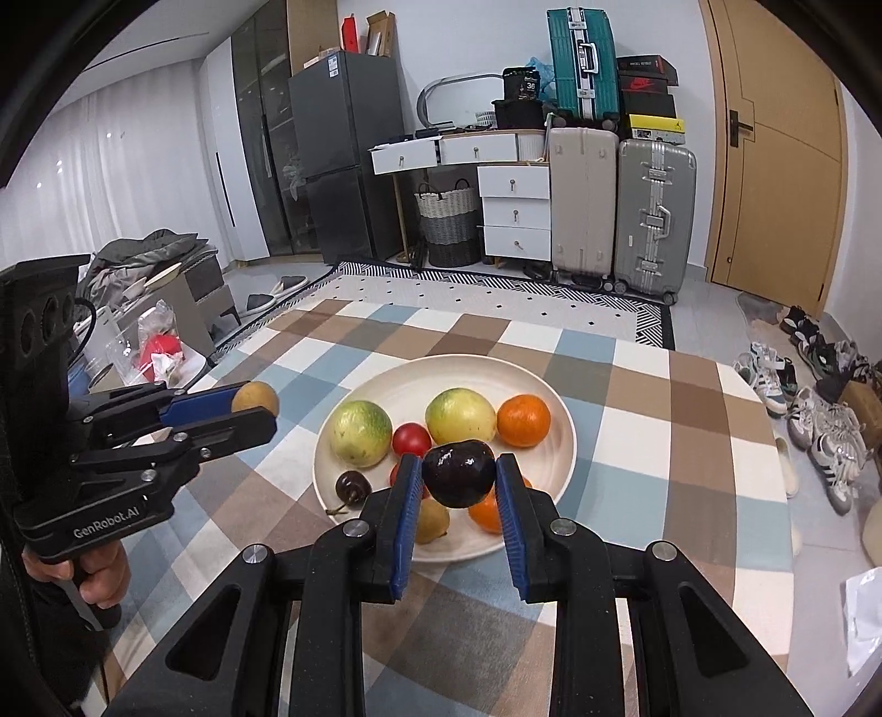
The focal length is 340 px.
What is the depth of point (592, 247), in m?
1.414
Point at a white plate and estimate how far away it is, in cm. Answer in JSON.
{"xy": [408, 386], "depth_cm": 31.3}
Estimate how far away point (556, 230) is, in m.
1.441
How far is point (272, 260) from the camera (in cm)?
266.5
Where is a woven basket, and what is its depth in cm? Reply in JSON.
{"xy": [448, 215], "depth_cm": 164.2}
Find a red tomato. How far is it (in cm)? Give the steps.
Position in the image: (408, 439)
Edge pixels: (392, 438), (431, 441)
Size in pixels = sqrt((431 - 392)^2 + (441 - 438)^2) = 39 px
Actual size: about 2.8 cm
Depth = focal length * actual size / size in pixels = 340 * 2.8 / 39 = 24.4 cm
